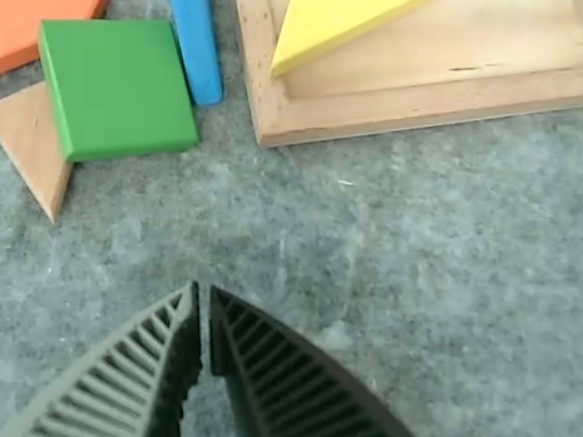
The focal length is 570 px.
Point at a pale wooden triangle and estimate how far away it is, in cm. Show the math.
Pixel: (33, 147)
Endpoints: (11, 94), (61, 203)
Apparent span = sqrt((61 - 11)^2 + (203 - 94)^2) = 120 px
True span: about 3.3 cm
Distance = focal length * true span / apparent span = 570 * 3.3 / 120 = 15.7 cm
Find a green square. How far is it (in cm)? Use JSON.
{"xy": [115, 88], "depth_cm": 15.2}
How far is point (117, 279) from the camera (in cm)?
15.4
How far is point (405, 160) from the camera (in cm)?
16.6
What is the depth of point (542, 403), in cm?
15.9
